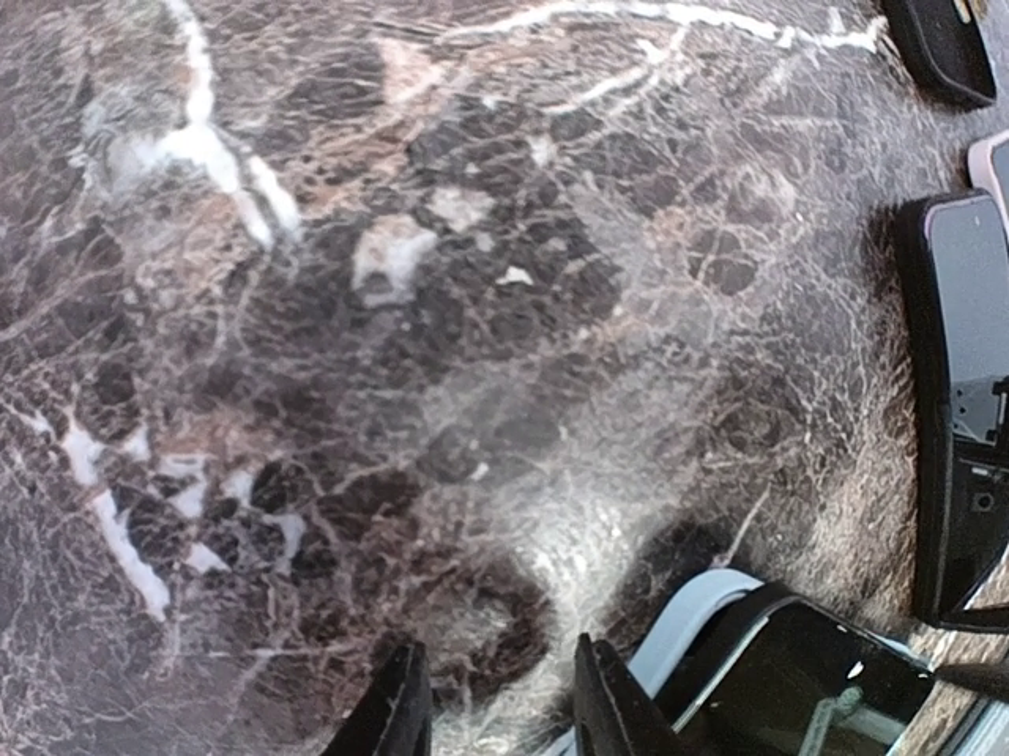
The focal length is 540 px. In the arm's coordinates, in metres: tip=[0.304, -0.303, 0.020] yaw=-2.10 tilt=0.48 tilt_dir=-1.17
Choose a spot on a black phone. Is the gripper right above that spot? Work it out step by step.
Black phone: pixel (951, 237)
Going straight down, the gripper lands at: (493, 649)
Error right in the picture ≈ 0.140 m
Error up in the picture ≈ 0.092 m
Picture right, in the arm's axes = (cos(yaw), sin(yaw)) = (cos(-2.10), sin(-2.10)) = (-0.505, -0.863)
Picture up, in the arm's axes = (-sin(yaw), cos(yaw)) = (0.863, -0.505)
Move = error right × picture right + error up × picture up = 0.140 × (-0.505, -0.863) + 0.092 × (0.863, -0.505) = (0.009, -0.167) m
New position = tip + move = (0.304, -0.303) + (0.009, -0.167) = (0.313, -0.470) m
Length of the move = √(0.009² + (-0.167)²) = 0.167 m
Lined up (within 0.02 m)? 0.167 ≥ 0.02, so no
